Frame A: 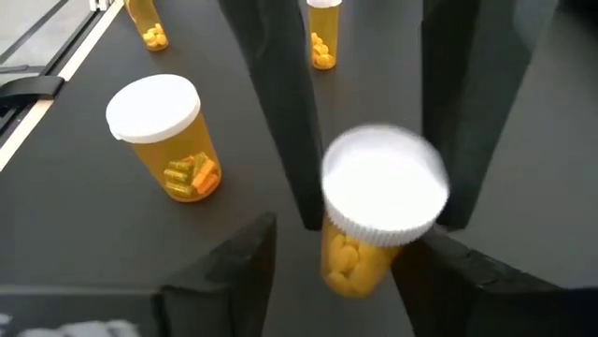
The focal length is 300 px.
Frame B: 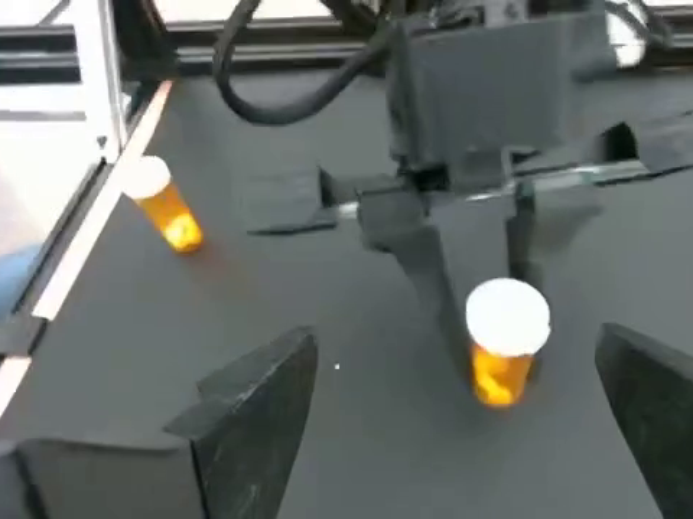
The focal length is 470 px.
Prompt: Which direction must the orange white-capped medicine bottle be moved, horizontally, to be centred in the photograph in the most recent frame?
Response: Left

